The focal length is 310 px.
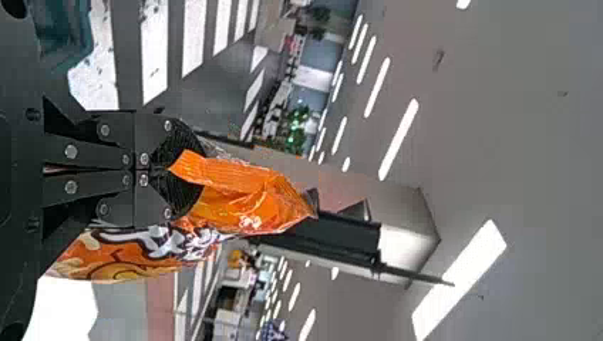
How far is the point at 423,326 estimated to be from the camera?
2.610m

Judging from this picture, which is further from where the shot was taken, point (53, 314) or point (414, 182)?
point (414, 182)

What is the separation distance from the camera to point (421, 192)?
3275 mm

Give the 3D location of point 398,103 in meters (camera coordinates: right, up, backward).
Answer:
(1.498, 1.021, -4.747)

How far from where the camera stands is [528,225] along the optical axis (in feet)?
5.989

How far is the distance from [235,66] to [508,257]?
4533mm

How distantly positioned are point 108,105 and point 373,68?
613.9 cm

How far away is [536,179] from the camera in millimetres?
1849

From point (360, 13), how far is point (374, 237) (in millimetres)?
11545

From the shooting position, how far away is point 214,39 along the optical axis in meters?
3.664

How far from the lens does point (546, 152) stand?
6.004 feet

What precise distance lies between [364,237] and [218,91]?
3380 mm

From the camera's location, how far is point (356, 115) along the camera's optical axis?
24.739 ft

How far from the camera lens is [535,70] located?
208.7 centimetres

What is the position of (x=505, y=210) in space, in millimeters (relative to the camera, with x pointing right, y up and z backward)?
(1358, -280, -2038)

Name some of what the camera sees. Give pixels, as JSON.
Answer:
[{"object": "crumpled orange bag", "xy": [249, 203]}]

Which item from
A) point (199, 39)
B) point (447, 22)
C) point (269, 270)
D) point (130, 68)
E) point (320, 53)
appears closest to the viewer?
point (130, 68)

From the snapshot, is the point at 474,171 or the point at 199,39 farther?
the point at 199,39
